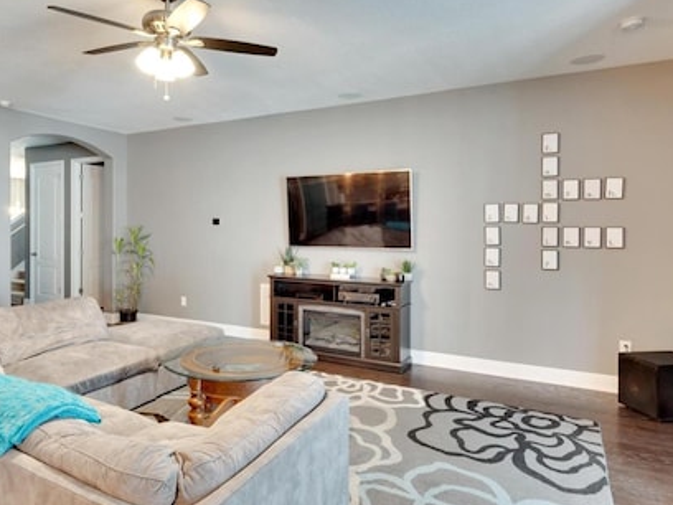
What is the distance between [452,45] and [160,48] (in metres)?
2.13

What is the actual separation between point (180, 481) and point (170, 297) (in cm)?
544

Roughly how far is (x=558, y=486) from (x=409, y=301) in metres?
2.39

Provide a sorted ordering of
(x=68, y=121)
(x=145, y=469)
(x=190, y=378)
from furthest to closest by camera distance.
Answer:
1. (x=68, y=121)
2. (x=190, y=378)
3. (x=145, y=469)

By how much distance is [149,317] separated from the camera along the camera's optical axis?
6311 millimetres

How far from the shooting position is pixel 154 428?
1.82 meters

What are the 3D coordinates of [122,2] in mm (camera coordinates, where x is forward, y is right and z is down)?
(2616, -1285, -1501)

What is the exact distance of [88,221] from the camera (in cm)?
665

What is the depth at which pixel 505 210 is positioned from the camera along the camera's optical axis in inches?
182

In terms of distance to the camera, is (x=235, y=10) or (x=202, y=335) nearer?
(x=235, y=10)

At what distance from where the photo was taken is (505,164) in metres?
4.61

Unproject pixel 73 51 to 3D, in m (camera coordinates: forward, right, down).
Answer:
(3.33, -2.03, -1.54)

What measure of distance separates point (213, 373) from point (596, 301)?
3.35m

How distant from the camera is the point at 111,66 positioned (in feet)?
12.0

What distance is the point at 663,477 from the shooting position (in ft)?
9.62

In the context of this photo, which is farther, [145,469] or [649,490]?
[649,490]

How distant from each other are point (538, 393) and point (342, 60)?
320 centimetres

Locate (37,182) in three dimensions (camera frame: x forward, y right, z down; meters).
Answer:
(6.91, -4.74, -1.11)

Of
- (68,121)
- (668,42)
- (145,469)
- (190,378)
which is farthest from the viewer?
(68,121)

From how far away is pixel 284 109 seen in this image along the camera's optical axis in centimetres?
533

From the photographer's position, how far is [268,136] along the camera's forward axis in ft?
18.3

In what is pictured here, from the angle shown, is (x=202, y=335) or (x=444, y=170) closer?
(x=202, y=335)

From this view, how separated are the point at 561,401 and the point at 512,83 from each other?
2800 mm
